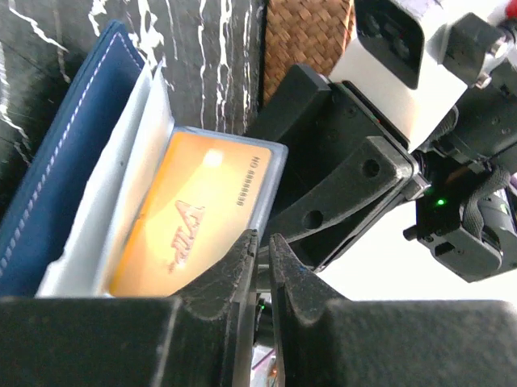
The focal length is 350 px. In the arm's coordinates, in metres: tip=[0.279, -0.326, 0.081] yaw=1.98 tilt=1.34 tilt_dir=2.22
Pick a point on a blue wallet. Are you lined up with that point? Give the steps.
Blue wallet: at (37, 222)
Where the gripper would land if lowered vertically: (178, 223)
Gap right in the image ≈ -0.041 m
Gap up in the image ≈ 0.031 m
Image right, in the arm's axes = (cos(yaw), sin(yaw)) = (cos(1.98), sin(1.98)) = (-0.398, 0.917)
Image up, in the arm's axes = (-sin(yaw), cos(yaw)) = (-0.917, -0.398)
Move = gap right × image right + gap up × image up = -0.041 × (-0.398, 0.917) + 0.031 × (-0.917, -0.398) = (-0.012, -0.050) m
New position = tip + move = (0.279, -0.326) + (-0.012, -0.050) = (0.267, -0.376) m
Distance to move = √((-0.012)² + (-0.050)²) = 0.051 m
Lined up (within 0.02 m)? 0.051 ≥ 0.02, so no
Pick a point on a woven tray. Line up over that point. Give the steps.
Woven tray: at (308, 23)
Where the gripper would land if lowered vertically: (178, 223)
Gap right in the image ≈ 0.255 m
Gap up in the image ≈ 0.039 m
Image right, in the arm's axes = (cos(yaw), sin(yaw)) = (cos(1.98), sin(1.98)) = (-0.398, 0.917)
Image up, in the arm's axes = (-sin(yaw), cos(yaw)) = (-0.917, -0.398)
Move = gap right × image right + gap up × image up = 0.255 × (-0.398, 0.917) + 0.039 × (-0.917, -0.398) = (-0.137, 0.218) m
New position = tip + move = (0.279, -0.326) + (-0.137, 0.218) = (0.142, -0.108) m
Distance to move = √((-0.137)² + 0.218²) = 0.257 m
Lined up before the move (within 0.02 m)? 0.257 ≥ 0.02, so no
